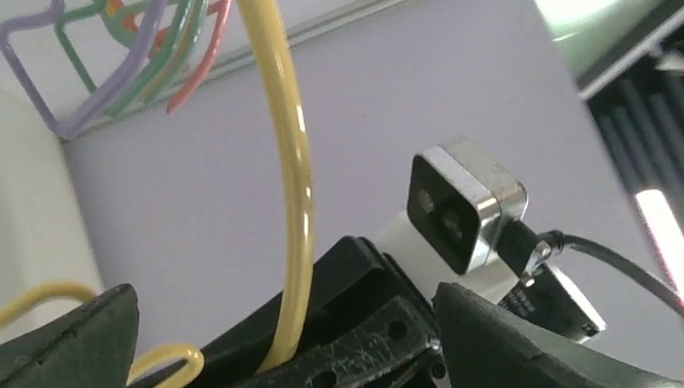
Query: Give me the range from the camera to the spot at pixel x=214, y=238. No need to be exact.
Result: 93 cm
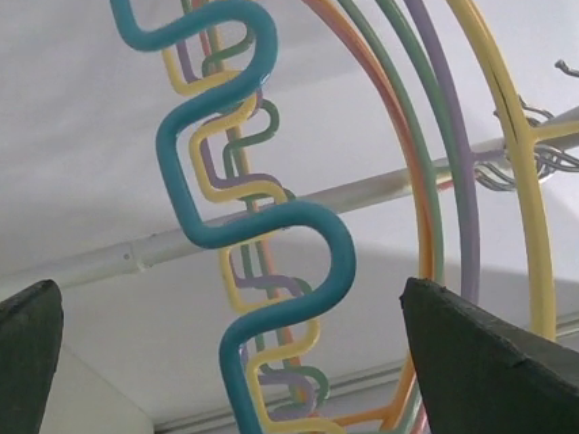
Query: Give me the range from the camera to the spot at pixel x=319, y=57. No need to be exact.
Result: 52 cm
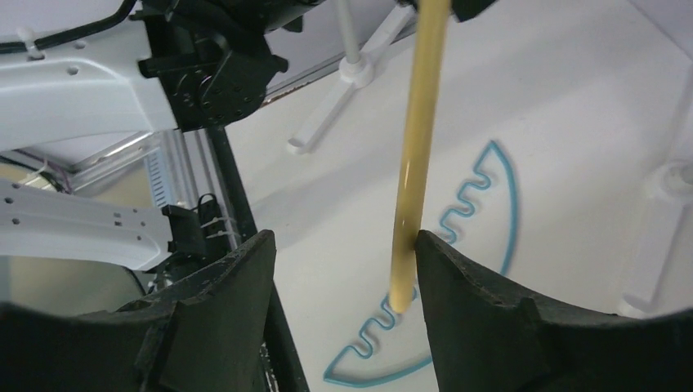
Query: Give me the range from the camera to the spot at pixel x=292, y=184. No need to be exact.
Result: 58 cm
